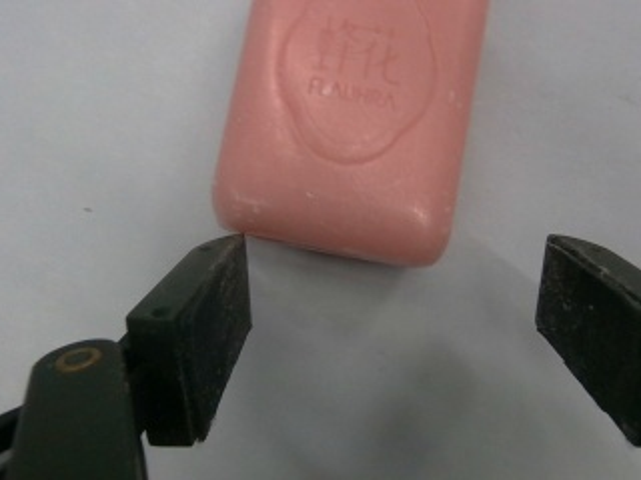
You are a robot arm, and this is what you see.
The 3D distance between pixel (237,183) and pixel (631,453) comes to 125 millimeters.
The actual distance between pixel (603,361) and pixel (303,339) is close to 71 millimeters.
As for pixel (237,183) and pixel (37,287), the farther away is pixel (37,287).
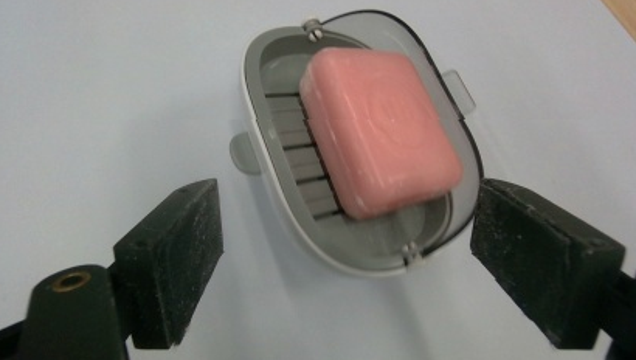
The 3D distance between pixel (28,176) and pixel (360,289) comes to 203 millimeters.
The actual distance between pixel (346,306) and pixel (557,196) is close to 126 millimeters.
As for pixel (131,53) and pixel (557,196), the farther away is pixel (131,53).
